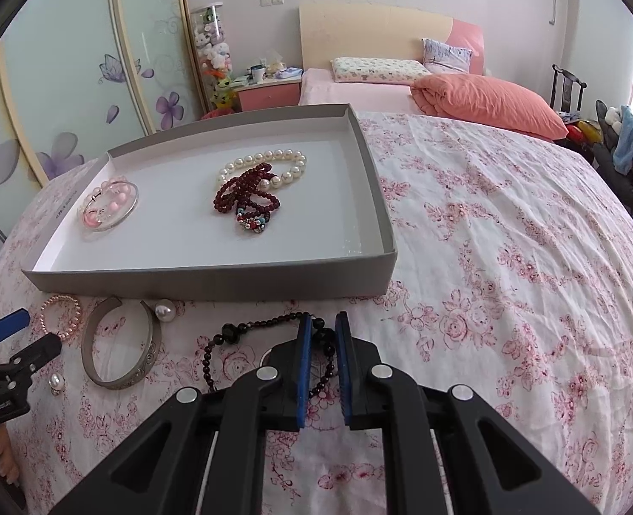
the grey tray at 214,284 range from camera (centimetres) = 12
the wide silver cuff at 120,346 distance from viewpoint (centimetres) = 12
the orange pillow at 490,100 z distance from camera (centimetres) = 74
